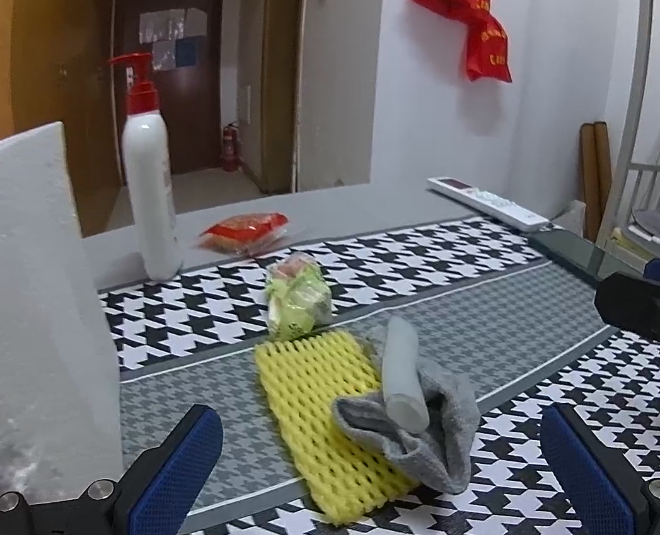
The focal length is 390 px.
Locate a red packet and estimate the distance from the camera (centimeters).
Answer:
[245, 231], 36.6 centimeters

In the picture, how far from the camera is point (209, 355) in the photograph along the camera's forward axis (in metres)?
0.24

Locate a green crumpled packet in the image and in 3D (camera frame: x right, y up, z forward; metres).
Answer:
(297,300), at (-0.021, -0.021, 0.251)

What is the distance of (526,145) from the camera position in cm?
165.2

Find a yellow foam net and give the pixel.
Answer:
(324,416)

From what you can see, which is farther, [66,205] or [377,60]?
[377,60]

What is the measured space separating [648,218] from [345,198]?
137.9 centimetres

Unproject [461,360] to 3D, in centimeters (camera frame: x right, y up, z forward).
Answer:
(8.5, -6.0, 23.7)

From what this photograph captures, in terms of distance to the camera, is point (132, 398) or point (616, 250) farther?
point (616, 250)

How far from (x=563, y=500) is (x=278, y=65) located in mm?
2793

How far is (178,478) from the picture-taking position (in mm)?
81

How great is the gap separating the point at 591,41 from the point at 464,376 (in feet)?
7.44

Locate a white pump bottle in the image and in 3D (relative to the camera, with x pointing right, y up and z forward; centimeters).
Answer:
(150,190), at (-14.8, 6.4, 29.1)

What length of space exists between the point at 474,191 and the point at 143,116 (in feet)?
1.37

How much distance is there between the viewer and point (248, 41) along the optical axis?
2.79 meters

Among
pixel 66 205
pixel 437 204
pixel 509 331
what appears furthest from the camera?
pixel 437 204

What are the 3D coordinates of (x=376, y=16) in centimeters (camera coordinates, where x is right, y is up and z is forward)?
(13.4, 89.6, 116.1)

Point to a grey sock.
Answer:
[428, 439]

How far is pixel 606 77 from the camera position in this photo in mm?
1664

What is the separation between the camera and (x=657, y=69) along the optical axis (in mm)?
1365

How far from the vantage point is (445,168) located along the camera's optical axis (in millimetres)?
1524

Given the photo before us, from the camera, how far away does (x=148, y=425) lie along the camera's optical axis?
19.1 centimetres

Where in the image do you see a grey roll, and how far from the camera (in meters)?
(401, 374), 0.170 meters
